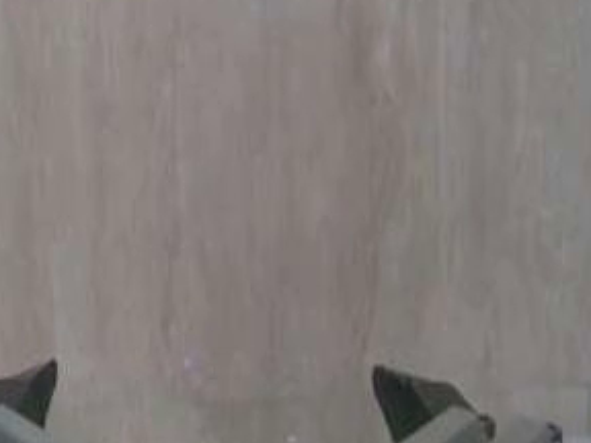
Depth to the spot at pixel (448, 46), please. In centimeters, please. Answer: Its depth is about 60.3 cm.
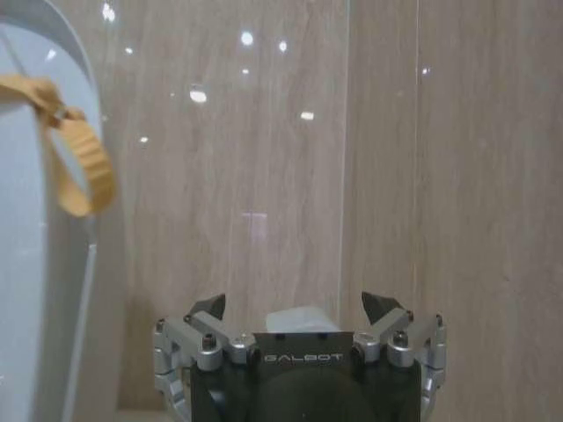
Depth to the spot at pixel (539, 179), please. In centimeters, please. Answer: Its depth is about 20.6 cm.
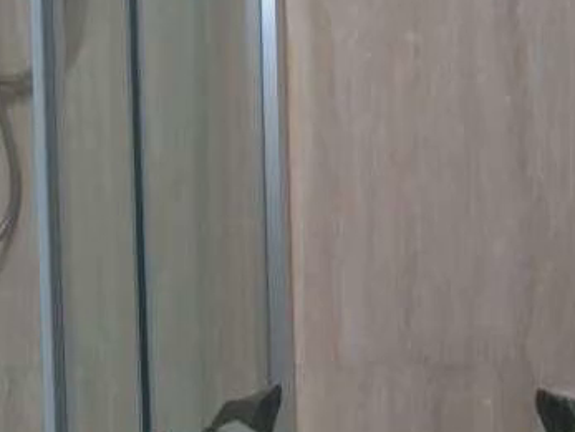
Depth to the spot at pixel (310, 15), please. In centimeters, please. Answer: Its depth is about 86.1 cm.
